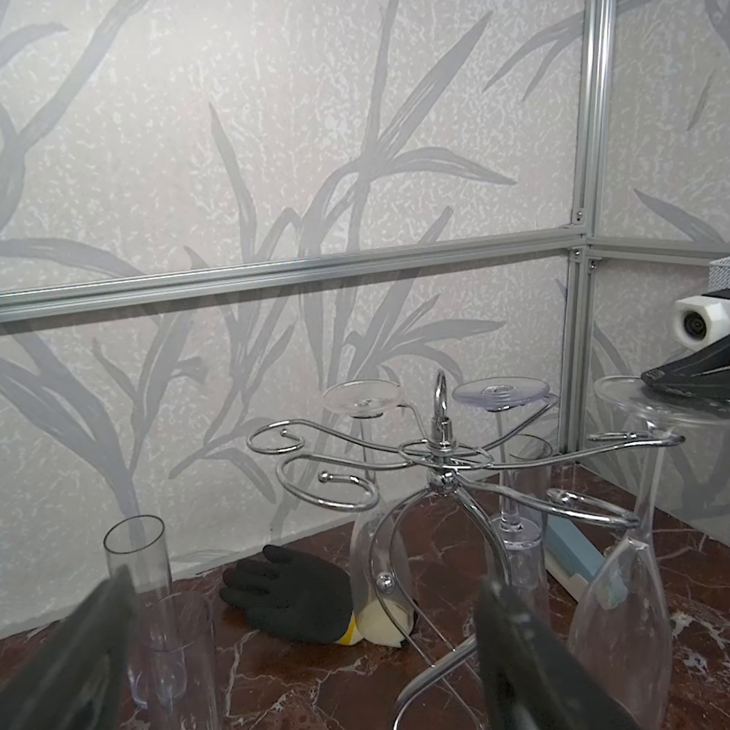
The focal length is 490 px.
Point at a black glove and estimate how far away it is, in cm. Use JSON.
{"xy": [292, 593], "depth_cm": 60.6}
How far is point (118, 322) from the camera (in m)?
0.636
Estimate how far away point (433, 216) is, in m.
0.786
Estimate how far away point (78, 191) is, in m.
0.592
